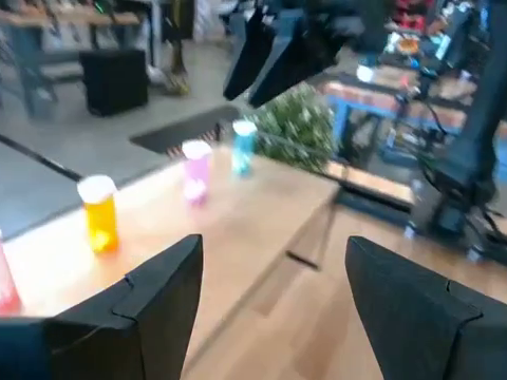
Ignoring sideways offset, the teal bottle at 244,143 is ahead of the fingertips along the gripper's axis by 12.8 inches.
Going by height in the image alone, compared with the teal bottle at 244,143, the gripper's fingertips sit lower.
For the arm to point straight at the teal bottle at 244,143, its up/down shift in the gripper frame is 1.3 inches down.
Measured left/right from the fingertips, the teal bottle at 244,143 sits 0.7 inches left.
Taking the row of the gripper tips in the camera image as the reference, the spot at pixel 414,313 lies below it.
